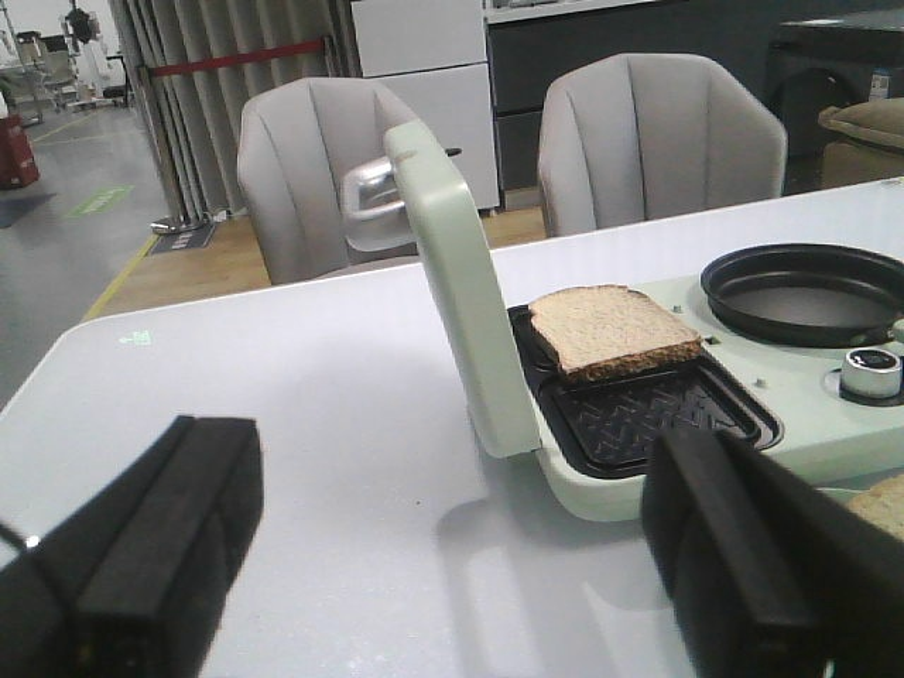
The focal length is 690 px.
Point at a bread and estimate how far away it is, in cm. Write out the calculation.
Pixel: (608, 331)
Opposite edges: (541, 342), (674, 316)
Size in the image = √((674 − 541)² + (342 − 316)²) = 136 px
Real size ≈ 10.5 cm
Distance = focal length × real size / size in the image = 690 × 10.5 / 136 = 53.3 cm
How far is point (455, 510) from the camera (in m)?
0.48
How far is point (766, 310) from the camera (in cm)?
56.9
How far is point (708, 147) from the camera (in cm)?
137.3
